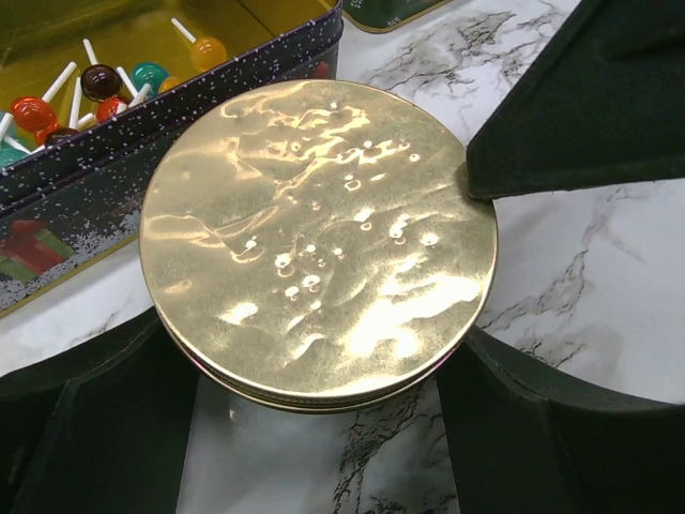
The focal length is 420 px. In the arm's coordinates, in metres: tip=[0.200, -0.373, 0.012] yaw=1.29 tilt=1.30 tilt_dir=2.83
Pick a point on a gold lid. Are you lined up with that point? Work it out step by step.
Gold lid: at (319, 248)
Going straight down, the gripper lands at: (327, 315)
Offset right in the image: about -0.005 m
Offset up in the image: about -0.004 m
Image right, in the arm's axes = (cos(yaw), sin(yaw)) = (cos(1.29), sin(1.29)) = (0.277, 0.961)
Image up, in the arm's axes = (-sin(yaw), cos(yaw)) = (-0.961, 0.277)
Move = offset right * image right + offset up * image up = -0.005 * (0.277, 0.961) + (-0.004) * (-0.961, 0.277) = (0.002, -0.006) m
New position = tip + move = (0.200, -0.373) + (0.002, -0.006) = (0.202, -0.379) m
Distance to move = sqrt(0.002^2 + (-0.006)^2) = 0.006 m
Lined up (within 0.02 m)? 0.006 < 0.02, so yes
